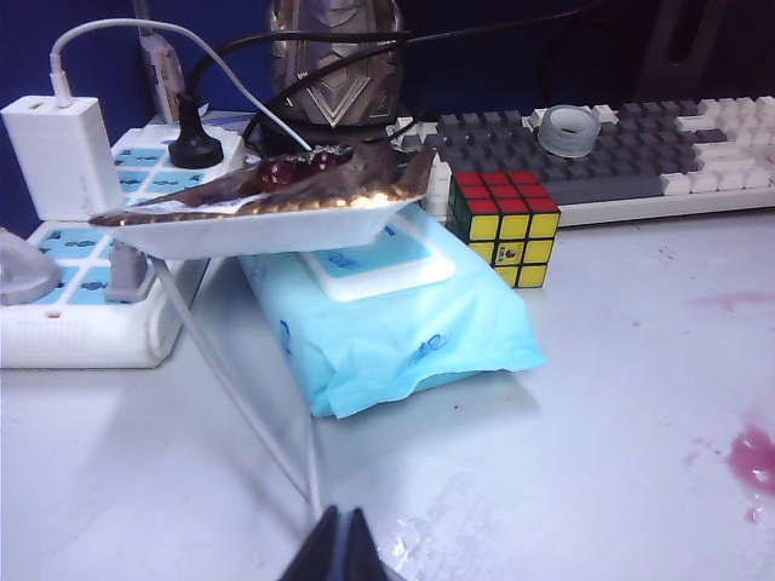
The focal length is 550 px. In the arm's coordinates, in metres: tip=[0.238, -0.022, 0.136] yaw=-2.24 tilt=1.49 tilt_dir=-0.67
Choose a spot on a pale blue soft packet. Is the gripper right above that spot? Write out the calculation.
Pale blue soft packet: at (361, 354)
Spot straight below the gripper: below the image
Gap right in the image ≈ -0.008 m
Gap up in the image ≈ 0.124 m
Image right, in the arm's axes = (cos(yaw), sin(yaw)) = (cos(-2.24), sin(-2.24)) = (-0.620, -0.784)
Image up, in the arm's axes = (-sin(yaw), cos(yaw)) = (0.784, -0.620)
Move = gap right × image right + gap up × image up = -0.008 × (-0.620, -0.784) + 0.124 × (0.784, -0.620) = (0.102, -0.071) m
New position = tip + move = (0.238, -0.022) + (0.102, -0.071) = (0.340, -0.093) m
Distance to move = √(0.102² + (-0.071)²) = 0.124 m
Lined up (within 0.02 m)? 0.124 ≥ 0.02, so no
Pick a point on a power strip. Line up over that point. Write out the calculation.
Power strip: at (70, 329)
Spot straight below the gripper: below the image
Gap right in the image ≈ -0.153 m
Gap up in the image ≈ 0.155 m
Image right, in the arm's axes = (cos(yaw), sin(yaw)) = (cos(-2.24), sin(-2.24)) = (-0.620, -0.784)
Image up, in the arm's axes = (-sin(yaw), cos(yaw)) = (0.784, -0.620)
Move = gap right × image right + gap up × image up = -0.153 × (-0.620, -0.784) + 0.155 × (0.784, -0.620) = (0.216, 0.024) m
New position = tip + move = (0.238, -0.022) + (0.216, 0.024) = (0.454, 0.002) m
Distance to move = √(0.216² + 0.024²) = 0.217 m
Already lined up (within 0.02 m)? 0.217 ≥ 0.02, so no
